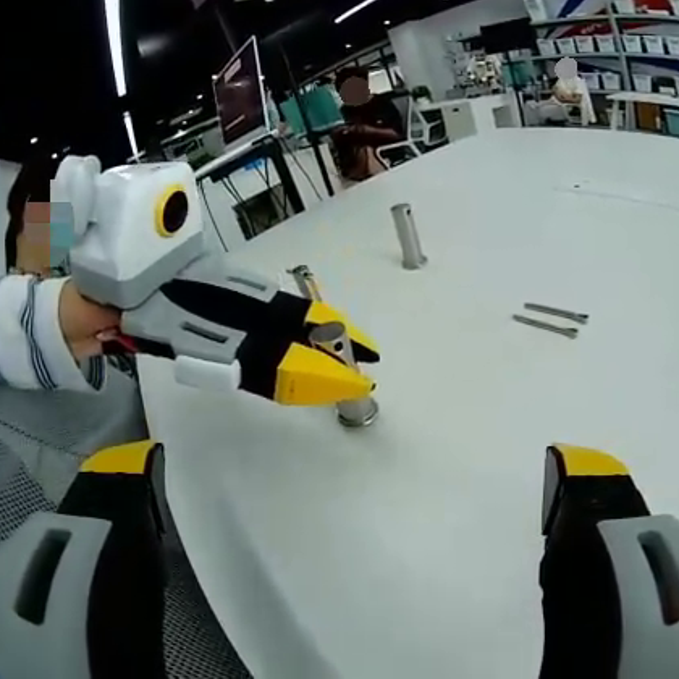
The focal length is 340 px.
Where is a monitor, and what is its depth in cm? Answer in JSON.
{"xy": [238, 84], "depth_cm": 71.2}
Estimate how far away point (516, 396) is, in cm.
17.6
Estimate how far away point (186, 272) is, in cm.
19.1
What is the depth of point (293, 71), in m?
1.672
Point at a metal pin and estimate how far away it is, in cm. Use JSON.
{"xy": [414, 257], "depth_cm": 33.8}
